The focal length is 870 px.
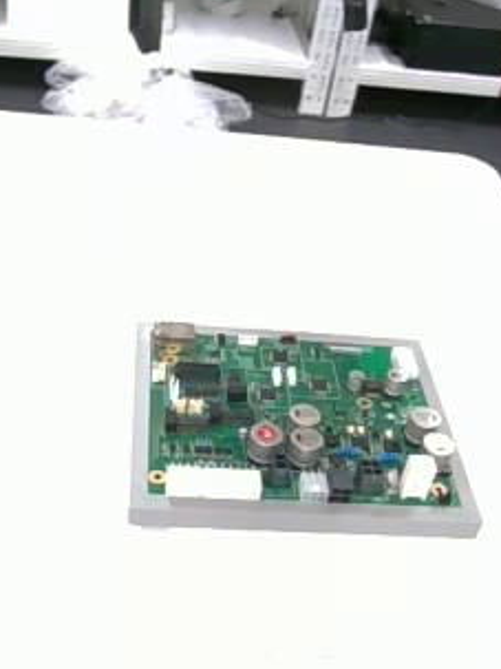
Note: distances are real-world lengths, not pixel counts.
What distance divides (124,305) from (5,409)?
0.182 metres

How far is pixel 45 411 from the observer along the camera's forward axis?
2.363 feet

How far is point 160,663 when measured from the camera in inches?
21.77

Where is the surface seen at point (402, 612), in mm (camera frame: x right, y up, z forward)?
(109, -201, 615)

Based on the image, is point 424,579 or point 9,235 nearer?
point 424,579

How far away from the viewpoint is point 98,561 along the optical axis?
610 millimetres

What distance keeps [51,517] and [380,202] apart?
0.646m

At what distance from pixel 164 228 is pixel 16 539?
45.6 centimetres

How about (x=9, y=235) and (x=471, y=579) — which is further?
(x=9, y=235)

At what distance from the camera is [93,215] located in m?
0.978

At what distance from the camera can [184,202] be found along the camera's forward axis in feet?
3.396

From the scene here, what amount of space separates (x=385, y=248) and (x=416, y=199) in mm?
151

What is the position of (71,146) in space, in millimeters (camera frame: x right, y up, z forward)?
(-226, 236, 1106)

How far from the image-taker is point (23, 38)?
8.347 ft

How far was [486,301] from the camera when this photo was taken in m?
0.959

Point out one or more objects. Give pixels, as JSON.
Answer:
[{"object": "board", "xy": [303, 431]}]

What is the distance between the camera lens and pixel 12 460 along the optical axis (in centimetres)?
67.3
